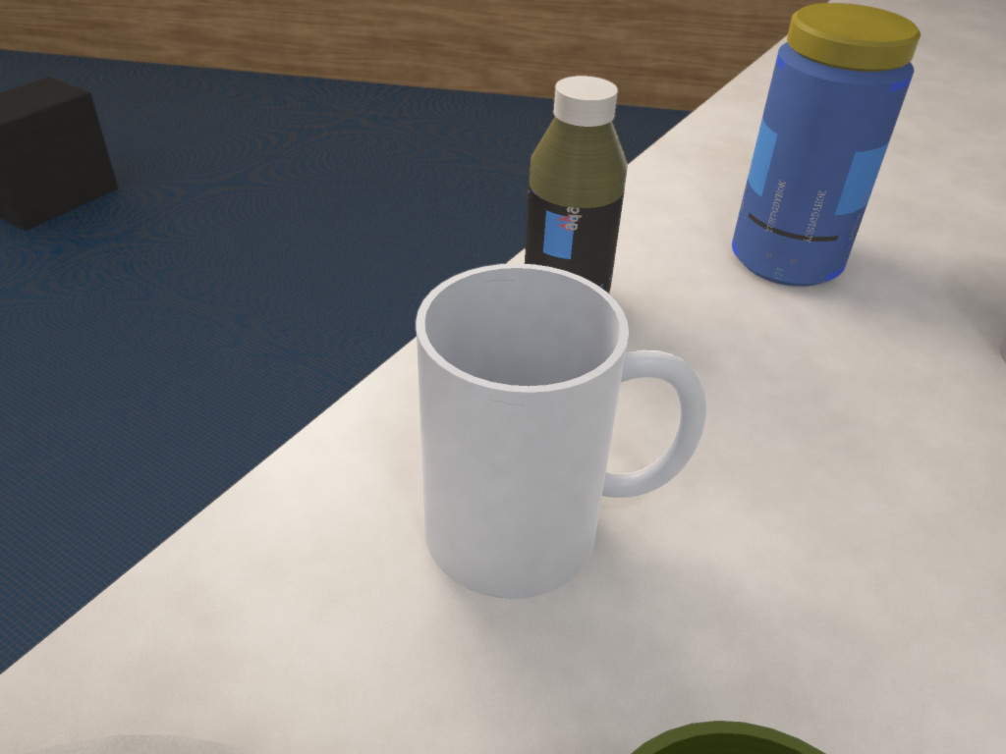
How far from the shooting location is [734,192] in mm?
603

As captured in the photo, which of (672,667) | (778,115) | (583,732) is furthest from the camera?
(778,115)

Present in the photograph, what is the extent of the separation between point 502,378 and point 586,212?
11.8 cm

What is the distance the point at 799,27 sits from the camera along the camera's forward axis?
1.434ft

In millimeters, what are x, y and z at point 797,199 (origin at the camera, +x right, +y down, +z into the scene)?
(165, -99, 475)

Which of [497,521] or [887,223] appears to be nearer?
[497,521]

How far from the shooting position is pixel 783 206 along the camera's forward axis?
1.579ft

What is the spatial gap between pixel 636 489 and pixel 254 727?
0.552 ft

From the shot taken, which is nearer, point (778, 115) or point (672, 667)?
point (672, 667)

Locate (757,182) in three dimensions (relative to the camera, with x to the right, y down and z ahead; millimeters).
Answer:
(148, -113, 491)

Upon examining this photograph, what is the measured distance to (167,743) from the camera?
27.2 centimetres

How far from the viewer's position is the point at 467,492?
304mm

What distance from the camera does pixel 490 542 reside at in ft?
1.040

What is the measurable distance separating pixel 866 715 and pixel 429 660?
160 mm

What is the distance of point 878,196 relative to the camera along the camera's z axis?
0.606m

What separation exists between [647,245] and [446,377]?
0.996ft

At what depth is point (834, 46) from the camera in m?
0.424
